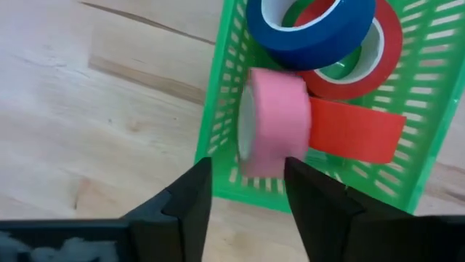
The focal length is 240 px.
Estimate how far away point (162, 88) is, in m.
0.18
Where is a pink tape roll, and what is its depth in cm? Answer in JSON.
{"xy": [272, 131], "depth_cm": 11.2}
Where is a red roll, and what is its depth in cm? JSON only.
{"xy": [356, 131], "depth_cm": 10.8}
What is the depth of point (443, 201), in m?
0.18
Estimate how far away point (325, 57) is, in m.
0.11
